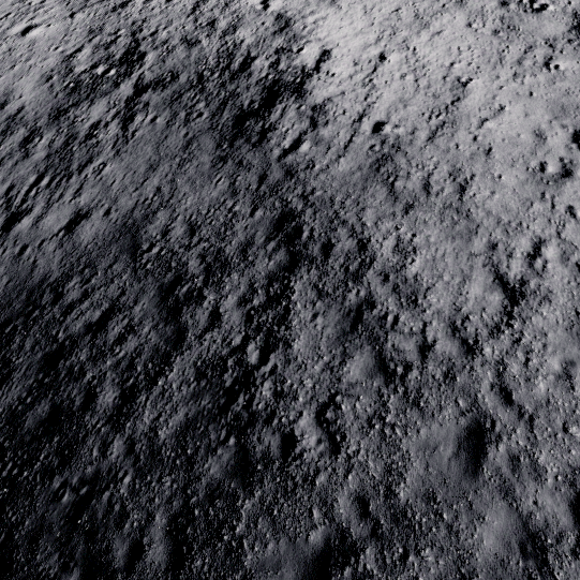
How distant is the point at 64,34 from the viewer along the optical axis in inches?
819

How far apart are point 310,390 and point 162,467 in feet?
13.5

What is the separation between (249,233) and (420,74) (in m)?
11.3

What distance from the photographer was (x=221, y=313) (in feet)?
33.4

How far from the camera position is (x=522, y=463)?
737 cm

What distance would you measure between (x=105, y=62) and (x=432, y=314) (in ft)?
69.9

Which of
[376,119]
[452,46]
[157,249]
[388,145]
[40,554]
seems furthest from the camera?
[452,46]

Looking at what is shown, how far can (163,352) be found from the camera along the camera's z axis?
9830 mm

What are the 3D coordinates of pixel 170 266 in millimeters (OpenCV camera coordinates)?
(-3987, -776, 11296)

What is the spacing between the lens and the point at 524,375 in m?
8.29

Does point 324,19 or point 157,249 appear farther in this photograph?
point 324,19

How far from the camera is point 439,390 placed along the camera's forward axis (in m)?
8.33

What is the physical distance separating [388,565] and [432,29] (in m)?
22.5

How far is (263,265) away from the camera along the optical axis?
35.7 ft

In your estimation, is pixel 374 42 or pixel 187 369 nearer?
pixel 187 369

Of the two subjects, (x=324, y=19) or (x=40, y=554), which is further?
(x=324, y=19)

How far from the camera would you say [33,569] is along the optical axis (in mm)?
7701

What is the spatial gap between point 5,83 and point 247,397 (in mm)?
22594

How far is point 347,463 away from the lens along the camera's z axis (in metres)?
7.77

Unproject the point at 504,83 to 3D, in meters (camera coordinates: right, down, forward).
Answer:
(9.02, -8.73, 14.96)

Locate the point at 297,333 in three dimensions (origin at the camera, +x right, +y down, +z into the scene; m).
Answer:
(0.19, 1.23, 9.55)

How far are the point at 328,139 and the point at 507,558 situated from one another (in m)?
13.3

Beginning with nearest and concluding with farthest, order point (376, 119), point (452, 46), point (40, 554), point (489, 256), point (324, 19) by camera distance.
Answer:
point (40, 554) < point (489, 256) < point (376, 119) < point (452, 46) < point (324, 19)
